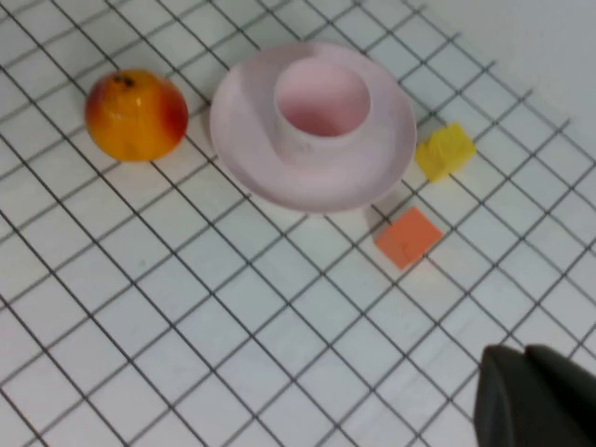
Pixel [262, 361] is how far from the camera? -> 18.0 in
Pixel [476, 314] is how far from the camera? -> 19.7 in
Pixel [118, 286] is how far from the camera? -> 18.3 in
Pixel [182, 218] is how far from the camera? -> 19.3 in
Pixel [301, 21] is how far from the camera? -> 22.8 in
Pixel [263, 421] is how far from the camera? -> 17.3 in
